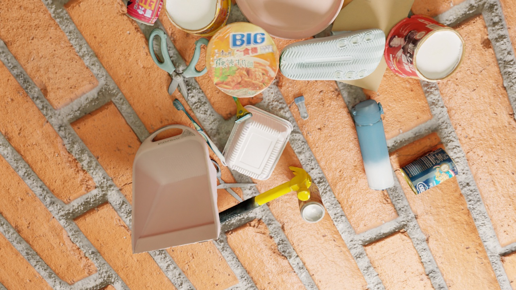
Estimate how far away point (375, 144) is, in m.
0.852
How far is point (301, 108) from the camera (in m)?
0.869
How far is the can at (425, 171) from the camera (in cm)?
90.4
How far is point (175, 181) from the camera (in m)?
0.783
